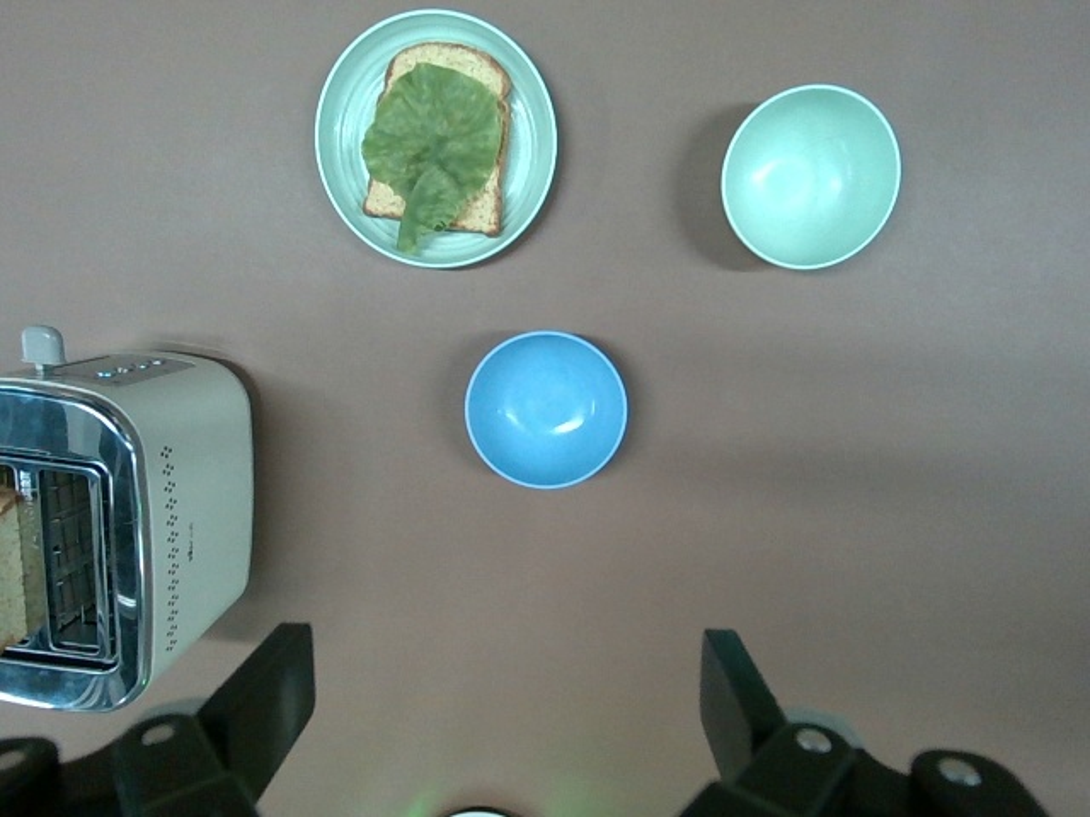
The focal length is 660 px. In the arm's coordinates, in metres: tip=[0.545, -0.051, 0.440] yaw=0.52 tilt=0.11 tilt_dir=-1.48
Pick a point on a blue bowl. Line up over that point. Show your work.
Blue bowl: pixel (547, 400)
Spot straight below the gripper: (560, 395)
Error right in the picture ≈ -0.012 m
Error up in the picture ≈ -0.005 m
Picture right, in the arm's axes = (cos(yaw), sin(yaw)) = (cos(0.52), sin(0.52)) = (0.868, 0.497)
Picture up, in the arm's axes = (-sin(yaw), cos(yaw)) = (-0.497, 0.868)
Move = error right · picture right + error up · picture up = -0.012 · (0.868, 0.497) + (-0.005) · (-0.497, 0.868) = (-0.008, -0.010) m
Target = tip + move = (0.545, -0.051) + (-0.008, -0.010) = (0.537, -0.061) m
Distance to move = √((-0.008)² + (-0.010)²) = 0.013 m
Already lined up (within 0.02 m)? 0.013 < 0.02, so yes
